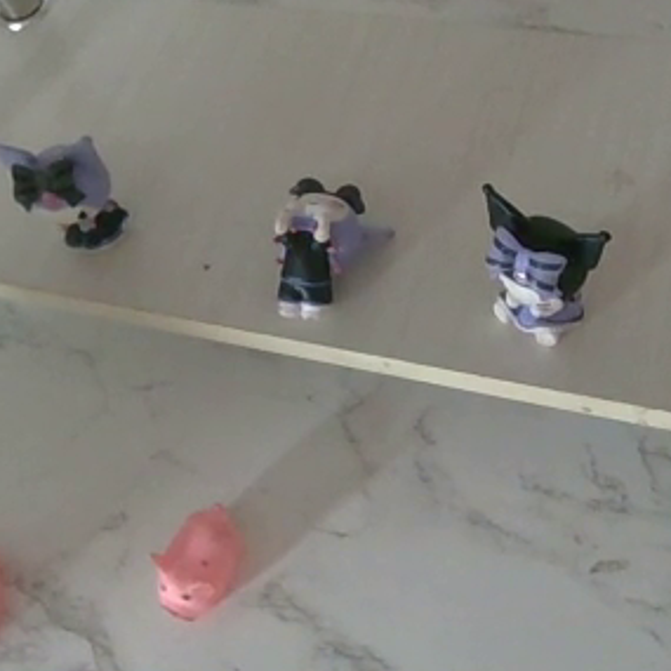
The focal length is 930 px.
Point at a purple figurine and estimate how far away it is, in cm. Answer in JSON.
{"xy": [62, 180], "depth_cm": 38.8}
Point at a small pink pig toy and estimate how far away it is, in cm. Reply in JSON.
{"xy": [198, 566], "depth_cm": 39.3}
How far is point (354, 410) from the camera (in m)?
0.447
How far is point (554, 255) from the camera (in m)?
0.333
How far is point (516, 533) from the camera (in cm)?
40.5
